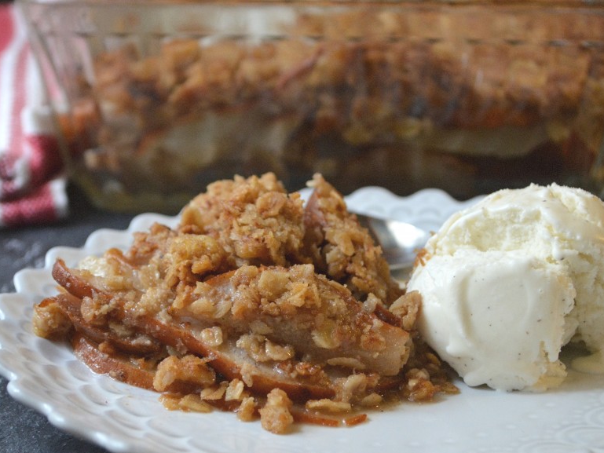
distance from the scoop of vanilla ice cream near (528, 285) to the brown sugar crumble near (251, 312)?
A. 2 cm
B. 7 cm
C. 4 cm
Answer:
B
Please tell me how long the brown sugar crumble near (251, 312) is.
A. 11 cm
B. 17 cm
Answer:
A
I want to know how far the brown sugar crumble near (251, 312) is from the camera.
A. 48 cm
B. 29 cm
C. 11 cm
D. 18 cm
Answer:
B
